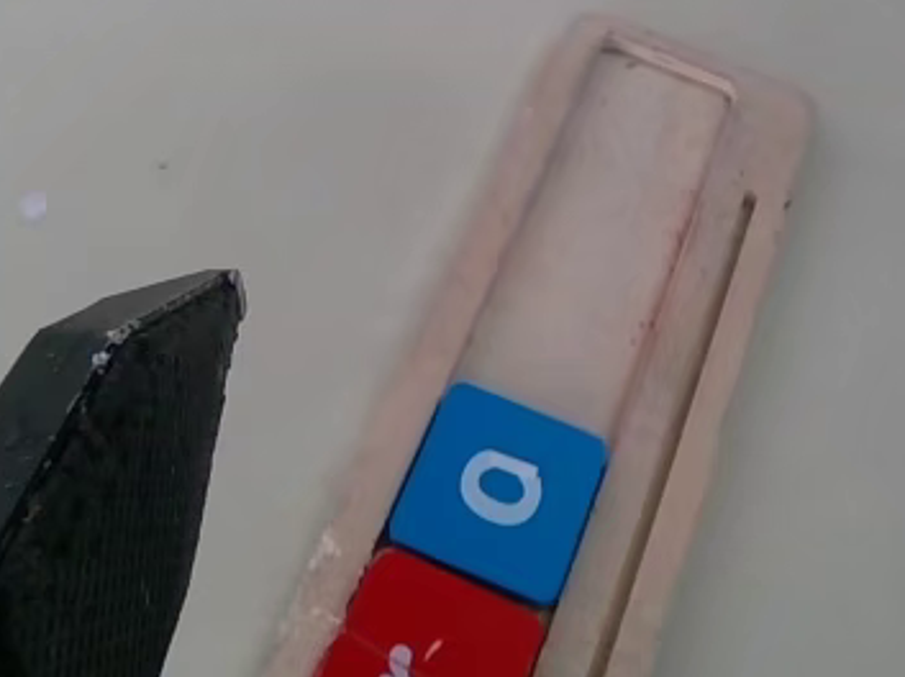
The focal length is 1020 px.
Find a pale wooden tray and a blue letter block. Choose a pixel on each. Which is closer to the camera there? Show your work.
Pale wooden tray: pixel (603, 288), depth ~ 20.4 cm
Blue letter block: pixel (501, 488), depth ~ 17.8 cm
Compare the depths: 17.8 < 20.4
Closer to the camera: blue letter block
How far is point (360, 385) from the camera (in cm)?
19.1
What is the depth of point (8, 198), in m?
0.198
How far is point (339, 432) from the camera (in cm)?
18.7
